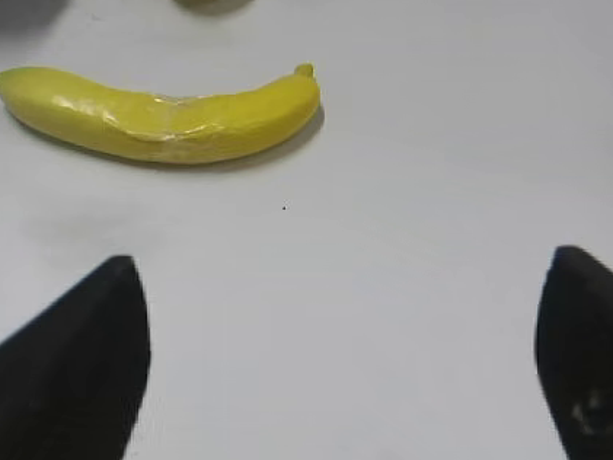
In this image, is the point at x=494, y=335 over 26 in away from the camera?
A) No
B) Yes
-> A
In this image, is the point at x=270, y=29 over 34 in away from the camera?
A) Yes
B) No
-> B
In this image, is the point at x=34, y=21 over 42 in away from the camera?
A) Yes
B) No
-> B
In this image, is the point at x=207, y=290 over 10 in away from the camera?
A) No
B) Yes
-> B
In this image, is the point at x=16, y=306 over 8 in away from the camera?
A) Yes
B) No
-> A
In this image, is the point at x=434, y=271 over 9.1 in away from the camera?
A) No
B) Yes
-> B
